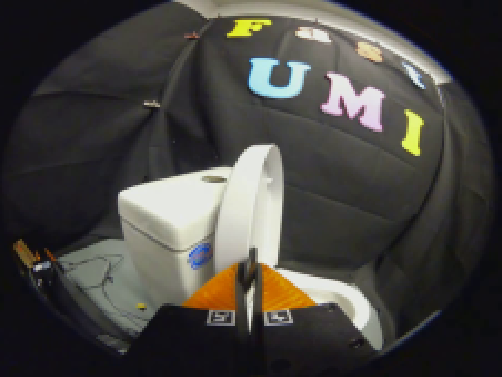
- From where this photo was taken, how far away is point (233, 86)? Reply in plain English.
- That's 697 millimeters.
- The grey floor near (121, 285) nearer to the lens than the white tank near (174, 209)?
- No
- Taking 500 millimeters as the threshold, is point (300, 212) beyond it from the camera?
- Yes
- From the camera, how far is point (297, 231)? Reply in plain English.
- The camera is 802 millimeters from point (297, 231).
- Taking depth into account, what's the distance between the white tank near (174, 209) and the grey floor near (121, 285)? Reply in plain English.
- They're about 636 millimeters apart.
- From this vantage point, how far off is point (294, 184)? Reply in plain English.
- It's roughly 751 millimeters from the lens.
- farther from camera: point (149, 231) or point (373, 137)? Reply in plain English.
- Point (373, 137) is the farther one.
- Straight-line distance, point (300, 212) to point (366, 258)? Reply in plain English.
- I'd say 583 millimeters.
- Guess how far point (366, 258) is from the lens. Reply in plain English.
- Its depth is about 784 millimeters.
